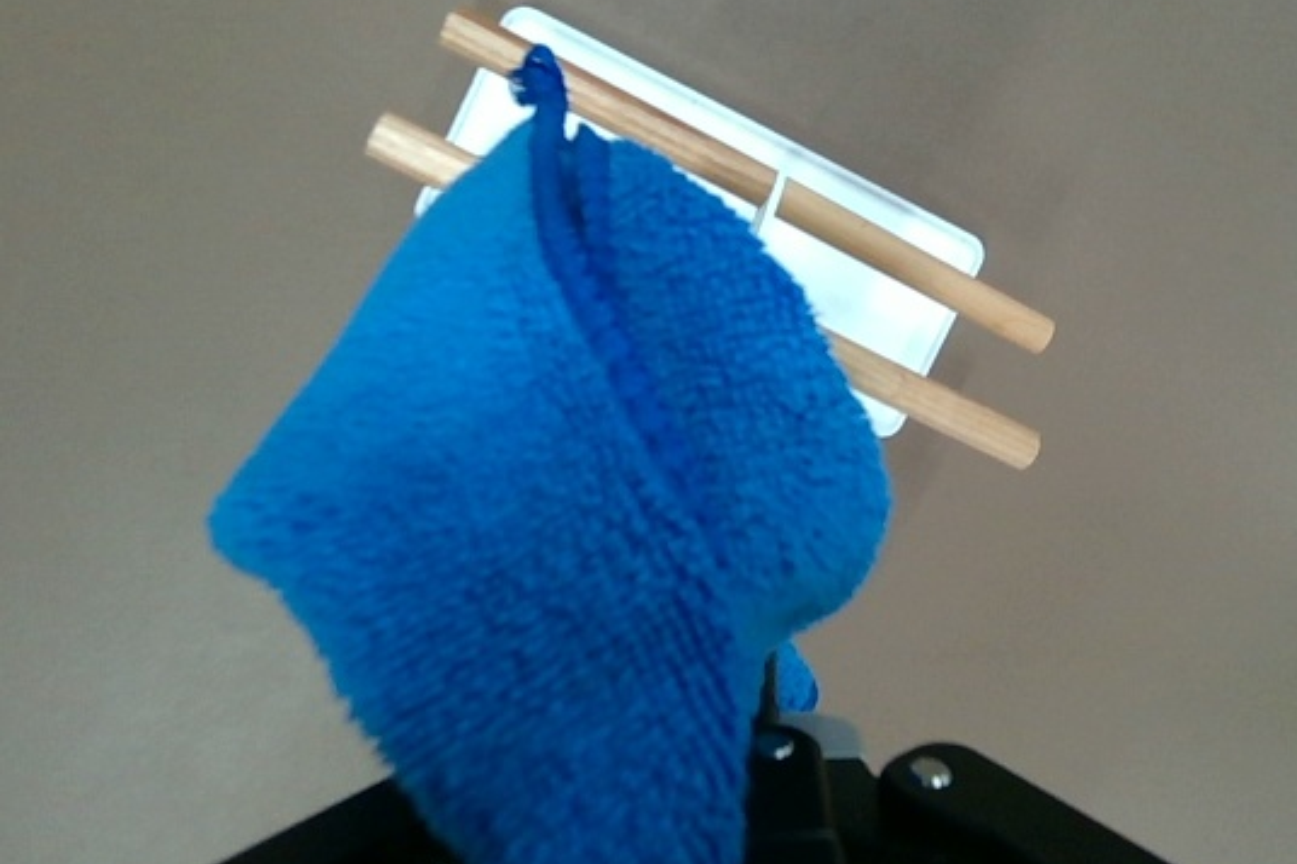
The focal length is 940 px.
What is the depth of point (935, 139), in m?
0.437
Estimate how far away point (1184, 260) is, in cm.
46.8
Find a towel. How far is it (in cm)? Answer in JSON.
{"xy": [557, 507], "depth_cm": 9.5}
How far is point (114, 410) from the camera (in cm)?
39.0
